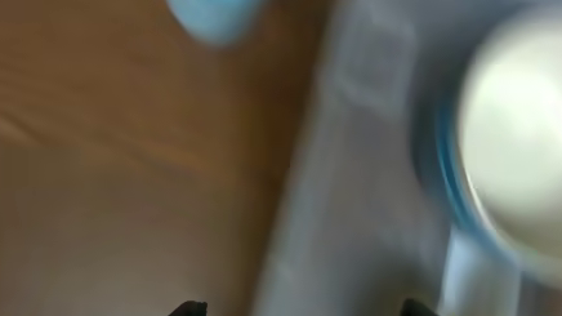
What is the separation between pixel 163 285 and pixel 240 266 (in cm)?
5.6

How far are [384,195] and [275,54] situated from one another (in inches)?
5.60

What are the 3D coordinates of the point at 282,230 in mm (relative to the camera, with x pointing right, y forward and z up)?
(2, 316, -55)

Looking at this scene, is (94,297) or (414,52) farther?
(414,52)

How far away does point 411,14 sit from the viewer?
363 mm

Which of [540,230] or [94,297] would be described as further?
[540,230]

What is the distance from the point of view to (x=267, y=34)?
33.6cm

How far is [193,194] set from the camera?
1.009 ft

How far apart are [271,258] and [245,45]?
0.542 feet

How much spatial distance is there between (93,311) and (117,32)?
7.84 inches

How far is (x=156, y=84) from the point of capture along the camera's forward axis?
31.4 centimetres

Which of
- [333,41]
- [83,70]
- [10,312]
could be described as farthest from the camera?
[333,41]

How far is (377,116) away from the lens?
1.127 ft

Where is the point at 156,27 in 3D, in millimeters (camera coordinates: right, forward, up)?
(-93, 321, 98)

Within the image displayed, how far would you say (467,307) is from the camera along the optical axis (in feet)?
1.09

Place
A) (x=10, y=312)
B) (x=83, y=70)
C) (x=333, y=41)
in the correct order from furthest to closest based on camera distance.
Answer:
(x=333, y=41), (x=83, y=70), (x=10, y=312)

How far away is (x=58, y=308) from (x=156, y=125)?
0.14 meters

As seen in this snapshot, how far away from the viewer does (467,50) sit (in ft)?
1.21

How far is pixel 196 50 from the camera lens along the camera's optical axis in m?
0.32

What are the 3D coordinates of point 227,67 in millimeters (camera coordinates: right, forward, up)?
(-41, 326, 69)

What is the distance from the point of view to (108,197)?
0.30 metres

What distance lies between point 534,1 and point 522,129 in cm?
14.4
